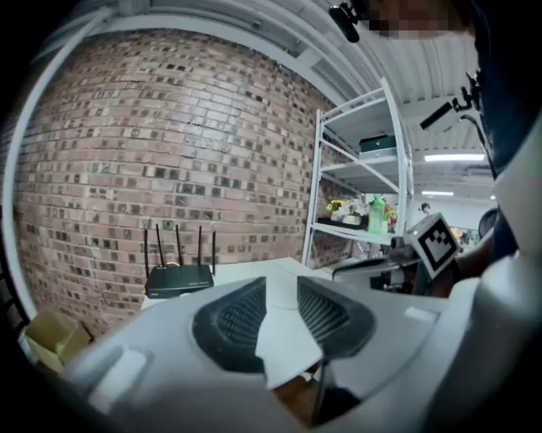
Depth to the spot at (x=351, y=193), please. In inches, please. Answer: 50.3 inches
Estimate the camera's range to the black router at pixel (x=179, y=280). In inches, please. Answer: 14.2 inches
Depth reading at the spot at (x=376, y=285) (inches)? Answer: 5.2 inches
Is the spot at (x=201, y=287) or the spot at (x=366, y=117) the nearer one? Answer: The spot at (x=201, y=287)
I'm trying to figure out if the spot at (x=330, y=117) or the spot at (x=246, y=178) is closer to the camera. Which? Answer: The spot at (x=246, y=178)
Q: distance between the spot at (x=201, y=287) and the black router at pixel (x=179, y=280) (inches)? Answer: 3.6 inches
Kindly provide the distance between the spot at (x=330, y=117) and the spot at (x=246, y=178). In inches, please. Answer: 35.1 inches
